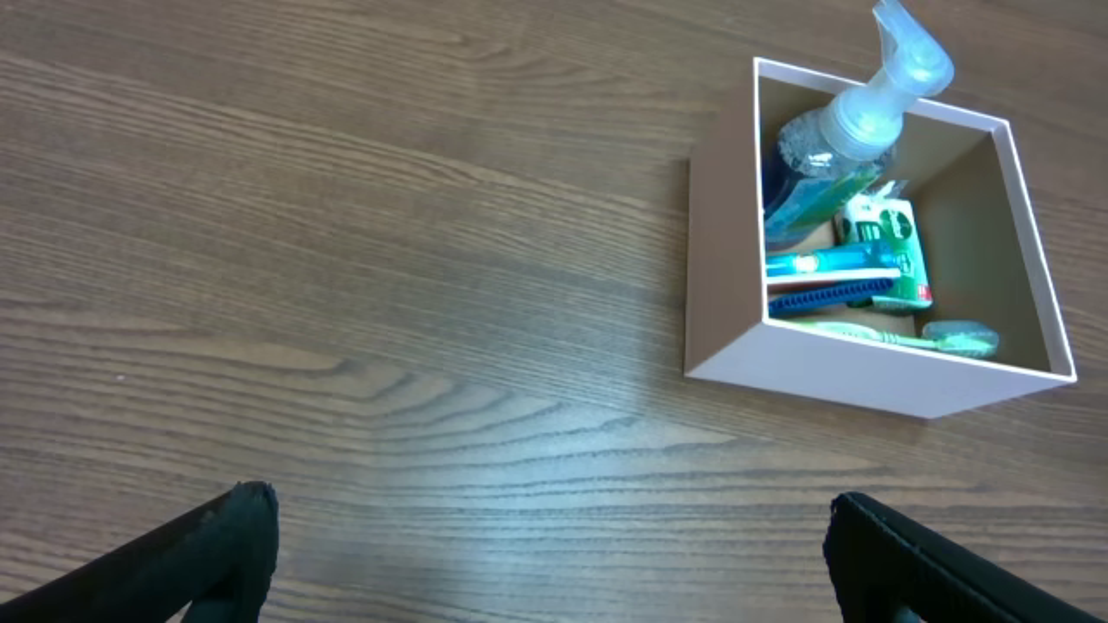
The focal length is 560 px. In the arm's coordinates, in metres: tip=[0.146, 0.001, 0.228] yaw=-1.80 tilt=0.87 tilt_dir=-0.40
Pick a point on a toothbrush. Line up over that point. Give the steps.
Toothbrush: at (963, 338)
Where the gripper would land: (466, 538)
Error right in the picture: about 0.301 m
Error up in the picture: about 0.121 m
Picture right, in the arm's axes = (cos(yaw), sin(yaw)) = (cos(-1.80), sin(-1.80)) = (-0.227, -0.974)
Picture up, in the arm's axes = (-sin(yaw), cos(yaw)) = (0.974, -0.227)
Move = error right * picture right + error up * picture up = 0.301 * (-0.227, -0.974) + 0.121 * (0.974, -0.227) = (0.050, -0.321) m
Goal = tip + move = (0.146, 0.001) + (0.050, -0.321) = (0.196, -0.320) m
Distance to move = sqrt(0.050^2 + (-0.321)^2) = 0.325 m
Lined up before the move (within 0.02 m)? 0.325 >= 0.02, so no
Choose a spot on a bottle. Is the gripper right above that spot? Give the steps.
Bottle: at (833, 153)
Where the gripper would land: (466, 538)
Error right in the picture: about 0.192 m
Error up in the picture: about 0.210 m
Picture right, in the arm's axes = (cos(yaw), sin(yaw)) = (cos(-1.80), sin(-1.80)) = (-0.227, -0.974)
Picture up, in the arm's axes = (-sin(yaw), cos(yaw)) = (0.974, -0.227)
Move = error right * picture right + error up * picture up = 0.192 * (-0.227, -0.974) + 0.210 * (0.974, -0.227) = (0.161, -0.235) m
Goal = tip + move = (0.146, 0.001) + (0.161, -0.235) = (0.307, -0.234) m
Distance to move = sqrt(0.161^2 + (-0.235)^2) = 0.285 m
Lined up (within 0.02 m)? 0.285 >= 0.02, so no
